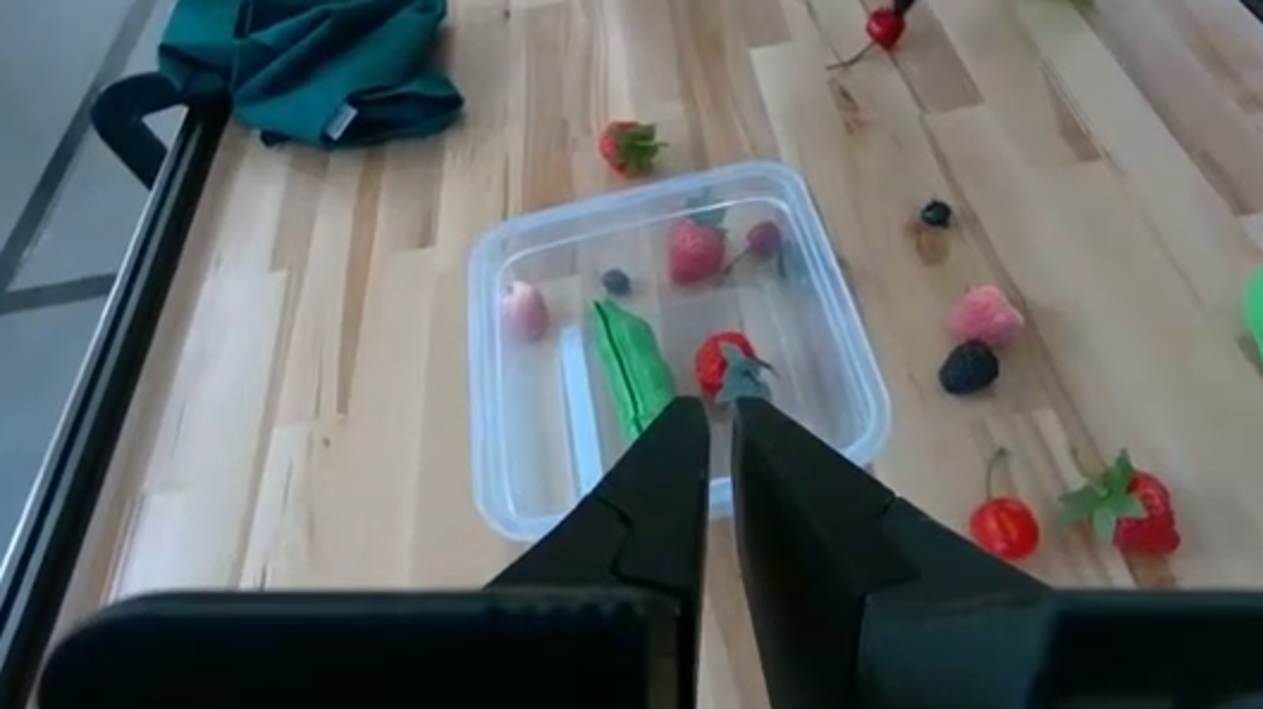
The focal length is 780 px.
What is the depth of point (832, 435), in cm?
37.2
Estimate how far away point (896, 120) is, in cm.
50.2
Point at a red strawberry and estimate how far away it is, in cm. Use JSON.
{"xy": [631, 144], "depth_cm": 49.5}
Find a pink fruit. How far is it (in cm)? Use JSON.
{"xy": [524, 309], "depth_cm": 43.2}
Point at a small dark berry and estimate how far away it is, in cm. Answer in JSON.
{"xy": [970, 368], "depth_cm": 36.7}
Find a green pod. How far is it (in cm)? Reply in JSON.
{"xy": [641, 380], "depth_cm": 39.2}
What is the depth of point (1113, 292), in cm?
39.8
